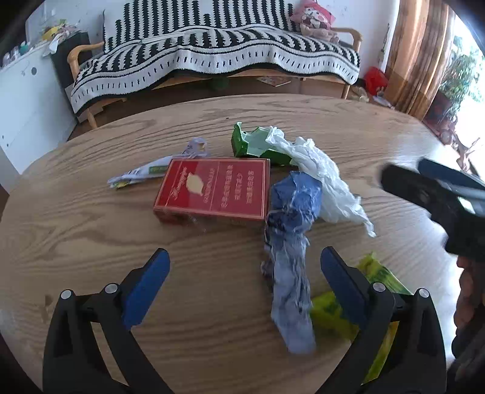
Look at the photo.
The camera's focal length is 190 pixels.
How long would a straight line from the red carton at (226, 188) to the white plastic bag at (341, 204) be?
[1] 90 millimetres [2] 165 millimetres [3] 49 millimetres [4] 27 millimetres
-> [1]
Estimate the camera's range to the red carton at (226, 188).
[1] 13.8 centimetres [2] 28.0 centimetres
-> [1]
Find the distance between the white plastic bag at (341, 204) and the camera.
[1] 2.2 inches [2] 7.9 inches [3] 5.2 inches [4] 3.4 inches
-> [3]
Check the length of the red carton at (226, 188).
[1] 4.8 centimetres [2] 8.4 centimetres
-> [2]
